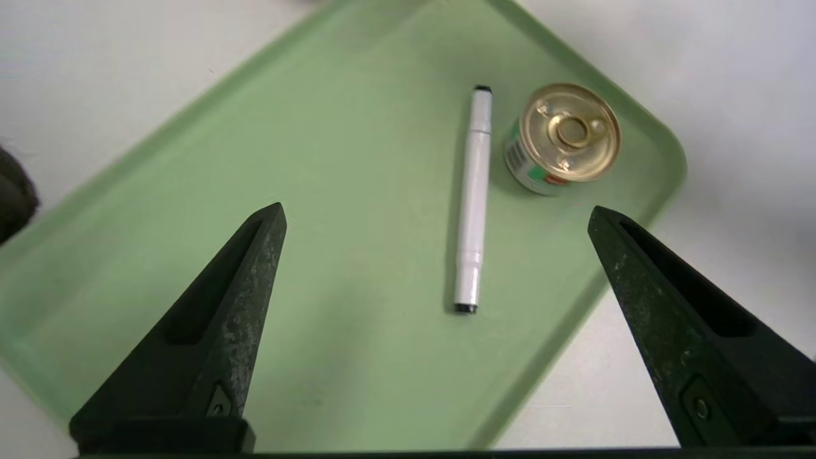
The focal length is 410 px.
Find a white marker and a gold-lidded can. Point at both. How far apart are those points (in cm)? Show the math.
White marker: at (472, 197), depth ≈ 25.6 cm
Gold-lidded can: at (564, 137), depth ≈ 25.2 cm
Offset across the image ≈ 6.7 cm
Depth offset = 25.6 − 25.2 = 0.4 cm
Straight-line distance = √(offset across the image² + depth offset²) = √(6.7² + 0.4²) = 6.7 cm
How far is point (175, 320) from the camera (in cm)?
7.9
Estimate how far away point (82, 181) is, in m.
0.25
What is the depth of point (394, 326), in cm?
24.4
